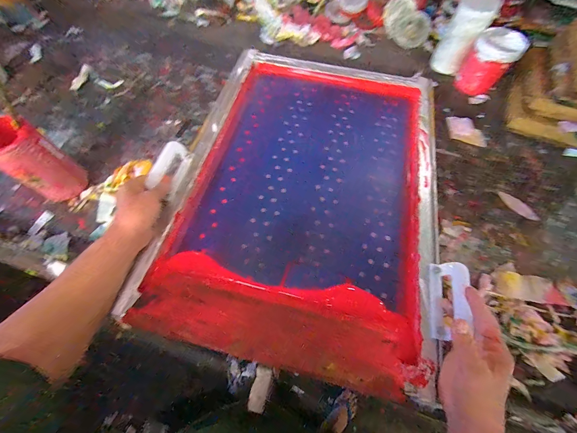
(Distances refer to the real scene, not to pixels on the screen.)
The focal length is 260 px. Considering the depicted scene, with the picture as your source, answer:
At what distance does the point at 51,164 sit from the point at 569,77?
1.172 m

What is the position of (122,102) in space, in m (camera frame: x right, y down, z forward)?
(-0.481, -0.329, 0.740)

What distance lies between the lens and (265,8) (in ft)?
3.107

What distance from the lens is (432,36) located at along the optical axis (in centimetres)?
87.0

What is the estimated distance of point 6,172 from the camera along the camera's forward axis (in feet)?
1.546

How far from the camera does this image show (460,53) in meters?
0.743

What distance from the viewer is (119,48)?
0.828m

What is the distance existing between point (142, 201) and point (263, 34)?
0.741m

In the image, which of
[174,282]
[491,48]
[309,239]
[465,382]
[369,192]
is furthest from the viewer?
[491,48]

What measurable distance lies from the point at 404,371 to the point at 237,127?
1.939ft

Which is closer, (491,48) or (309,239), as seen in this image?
(309,239)

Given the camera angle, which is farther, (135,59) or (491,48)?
(135,59)

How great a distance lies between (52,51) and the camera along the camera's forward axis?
90.1 cm

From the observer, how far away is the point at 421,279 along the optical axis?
444 mm

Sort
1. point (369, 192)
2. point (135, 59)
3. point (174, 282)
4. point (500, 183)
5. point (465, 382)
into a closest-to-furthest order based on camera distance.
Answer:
point (465, 382)
point (174, 282)
point (369, 192)
point (500, 183)
point (135, 59)

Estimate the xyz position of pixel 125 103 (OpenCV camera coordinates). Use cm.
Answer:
(-47.3, -32.9, 74.2)

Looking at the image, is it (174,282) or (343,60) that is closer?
(174,282)

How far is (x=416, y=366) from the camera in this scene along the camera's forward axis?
382 mm

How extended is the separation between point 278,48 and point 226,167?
566mm

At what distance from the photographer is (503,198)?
0.600m

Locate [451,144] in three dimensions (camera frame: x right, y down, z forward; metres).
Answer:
(0.437, -0.192, 0.686)

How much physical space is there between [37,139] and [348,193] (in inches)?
24.04

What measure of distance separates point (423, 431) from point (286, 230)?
1.179 ft
